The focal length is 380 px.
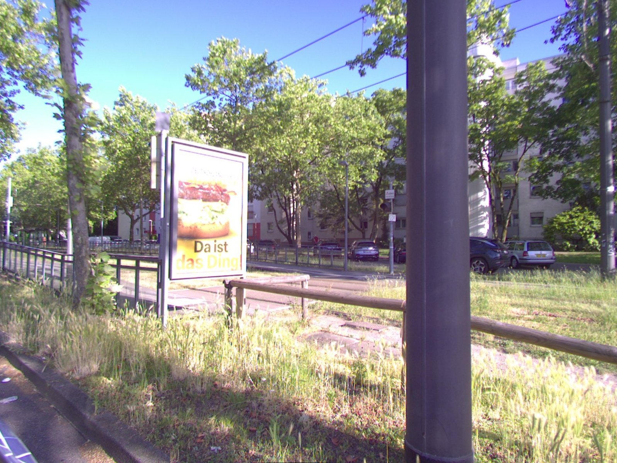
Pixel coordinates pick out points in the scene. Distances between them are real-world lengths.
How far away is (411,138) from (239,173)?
4410mm

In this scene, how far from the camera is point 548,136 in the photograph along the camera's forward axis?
27769mm

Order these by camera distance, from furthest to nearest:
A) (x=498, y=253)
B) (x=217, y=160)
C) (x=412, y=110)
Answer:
(x=498, y=253)
(x=217, y=160)
(x=412, y=110)

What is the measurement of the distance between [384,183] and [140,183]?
2505cm

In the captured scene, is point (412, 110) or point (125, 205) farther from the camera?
point (125, 205)

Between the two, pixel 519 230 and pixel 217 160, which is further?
pixel 519 230

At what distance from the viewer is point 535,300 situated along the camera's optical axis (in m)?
8.65

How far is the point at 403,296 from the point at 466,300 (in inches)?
51.2

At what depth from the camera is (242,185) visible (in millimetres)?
6199

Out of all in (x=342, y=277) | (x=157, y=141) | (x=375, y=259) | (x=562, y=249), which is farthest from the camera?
(x=562, y=249)

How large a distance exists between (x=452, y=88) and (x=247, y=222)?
15.3 feet

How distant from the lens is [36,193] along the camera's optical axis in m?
46.5

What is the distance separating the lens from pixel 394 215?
4386cm

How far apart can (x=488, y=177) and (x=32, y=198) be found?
177 ft

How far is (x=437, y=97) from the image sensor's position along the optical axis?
196 cm

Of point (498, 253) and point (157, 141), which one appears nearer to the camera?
point (157, 141)

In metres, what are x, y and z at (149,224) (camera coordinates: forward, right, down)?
(76.90, -32.24, -1.31)

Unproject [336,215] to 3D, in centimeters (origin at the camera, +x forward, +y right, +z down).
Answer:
(4551, 324, -186)

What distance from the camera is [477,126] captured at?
6.59 ft

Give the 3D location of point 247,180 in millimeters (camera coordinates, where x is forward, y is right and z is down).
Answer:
(6355, -1010, -823)

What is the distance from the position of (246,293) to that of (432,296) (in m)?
4.50

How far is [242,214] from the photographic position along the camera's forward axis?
620cm

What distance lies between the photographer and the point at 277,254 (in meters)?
19.4
